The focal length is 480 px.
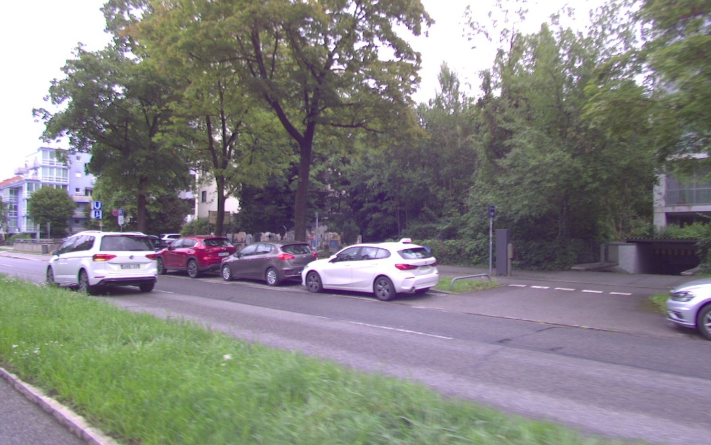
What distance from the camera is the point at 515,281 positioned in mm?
14866

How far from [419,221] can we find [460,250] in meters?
16.4

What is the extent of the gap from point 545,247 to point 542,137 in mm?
4313

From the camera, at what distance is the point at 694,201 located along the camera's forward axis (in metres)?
28.9

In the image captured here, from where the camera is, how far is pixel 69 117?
2459 cm

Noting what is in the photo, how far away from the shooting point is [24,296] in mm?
9396

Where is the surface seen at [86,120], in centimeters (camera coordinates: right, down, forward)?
(-1463, -539, 2603)

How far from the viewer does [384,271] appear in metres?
12.1

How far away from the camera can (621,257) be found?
21.9 metres

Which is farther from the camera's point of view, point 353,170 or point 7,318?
point 353,170

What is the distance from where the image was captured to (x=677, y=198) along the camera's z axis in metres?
29.6

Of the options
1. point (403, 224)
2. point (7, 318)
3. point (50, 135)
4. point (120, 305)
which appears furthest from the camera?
point (403, 224)

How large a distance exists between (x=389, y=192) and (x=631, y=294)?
26.0 metres

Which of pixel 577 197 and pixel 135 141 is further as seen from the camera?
pixel 135 141

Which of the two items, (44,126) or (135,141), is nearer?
(44,126)

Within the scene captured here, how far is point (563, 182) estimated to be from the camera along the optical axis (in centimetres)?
1591

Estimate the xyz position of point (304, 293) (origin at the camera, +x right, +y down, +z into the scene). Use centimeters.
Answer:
(-147, 199, 1377)

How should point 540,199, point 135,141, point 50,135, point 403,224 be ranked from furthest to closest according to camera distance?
point 403,224 > point 135,141 > point 50,135 > point 540,199

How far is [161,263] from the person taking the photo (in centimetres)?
1180

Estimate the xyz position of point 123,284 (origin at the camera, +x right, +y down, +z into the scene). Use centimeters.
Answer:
(-540, 139, 1112)

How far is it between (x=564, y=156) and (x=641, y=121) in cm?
352

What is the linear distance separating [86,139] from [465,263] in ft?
69.3

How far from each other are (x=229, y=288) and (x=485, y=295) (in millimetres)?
7748
